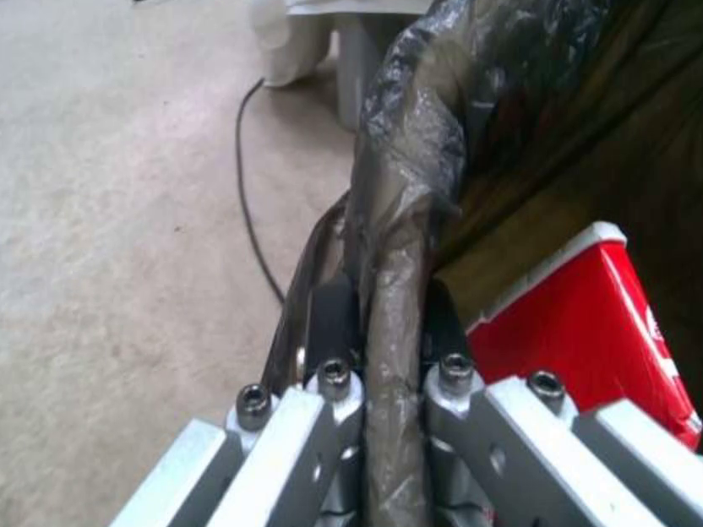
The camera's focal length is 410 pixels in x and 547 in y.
pixel (x=159, y=331) distance from lens	19.4 inches
pixel (x=421, y=75) z-depth	5.5 inches
distance from camera to pixel (x=9, y=70)	36.3 inches
camera proximity pixel (x=368, y=22) vs pixel (x=45, y=454)	pixel (x=45, y=454)
depth at pixel (x=93, y=116)	31.3 inches
pixel (x=276, y=113) depth value	32.1 inches
pixel (x=421, y=75)–pixel (x=9, y=70) distance	46.1 inches
